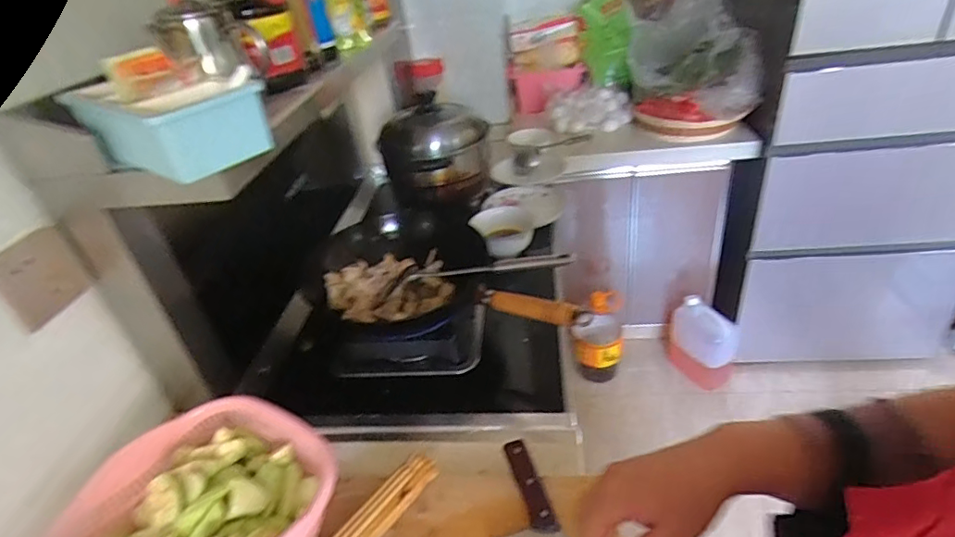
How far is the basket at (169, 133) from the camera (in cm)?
56.3
